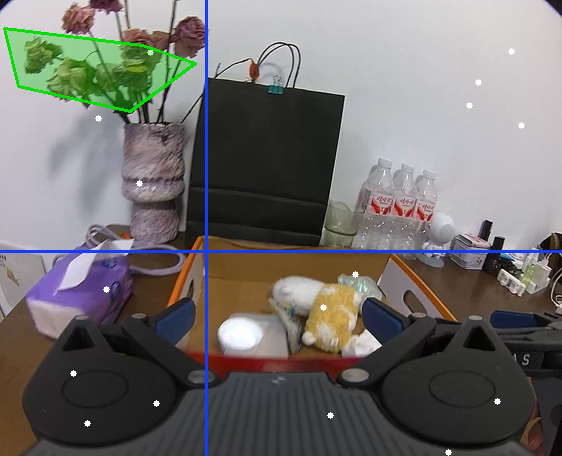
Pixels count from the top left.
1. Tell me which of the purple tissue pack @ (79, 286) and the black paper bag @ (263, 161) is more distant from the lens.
The black paper bag
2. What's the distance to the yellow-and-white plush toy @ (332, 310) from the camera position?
About 28.7cm
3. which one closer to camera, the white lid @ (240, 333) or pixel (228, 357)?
Pixel (228, 357)
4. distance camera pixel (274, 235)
About 48.6cm
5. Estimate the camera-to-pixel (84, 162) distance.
About 51.4cm
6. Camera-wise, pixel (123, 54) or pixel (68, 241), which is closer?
Pixel (123, 54)
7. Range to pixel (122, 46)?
About 25.6cm
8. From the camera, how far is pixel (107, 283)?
About 25.9cm
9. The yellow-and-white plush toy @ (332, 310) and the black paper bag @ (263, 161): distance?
About 27.8cm
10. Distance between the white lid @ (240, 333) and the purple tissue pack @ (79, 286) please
About 18.3cm
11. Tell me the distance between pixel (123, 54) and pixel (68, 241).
About 58.0cm
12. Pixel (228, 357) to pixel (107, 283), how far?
About 18.2cm
